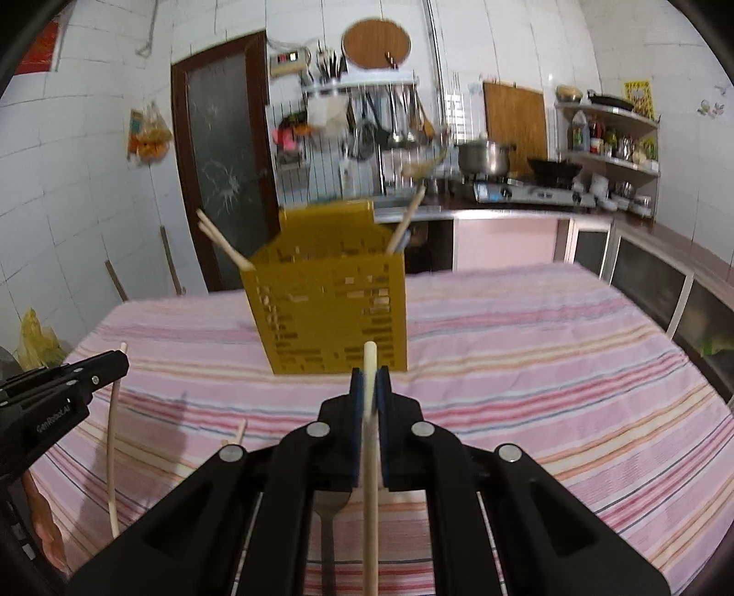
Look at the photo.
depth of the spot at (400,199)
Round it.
125 centimetres.

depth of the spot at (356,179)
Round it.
138 centimetres.

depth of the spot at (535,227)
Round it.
106 centimetres.

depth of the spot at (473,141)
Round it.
103 centimetres.

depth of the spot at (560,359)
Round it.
26 centimetres.

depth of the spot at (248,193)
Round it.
146 centimetres.

